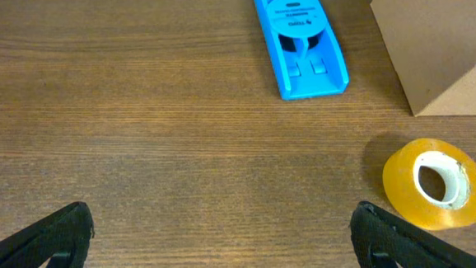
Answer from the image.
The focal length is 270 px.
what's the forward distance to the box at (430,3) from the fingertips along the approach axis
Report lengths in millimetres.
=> 142mm
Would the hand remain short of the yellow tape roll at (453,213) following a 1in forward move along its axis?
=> yes
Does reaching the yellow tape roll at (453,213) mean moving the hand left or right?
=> right
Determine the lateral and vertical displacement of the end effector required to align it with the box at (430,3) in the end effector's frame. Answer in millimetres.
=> 152mm to the right, 64mm up
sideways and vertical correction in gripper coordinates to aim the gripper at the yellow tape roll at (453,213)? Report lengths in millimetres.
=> 138mm to the right, 48mm down
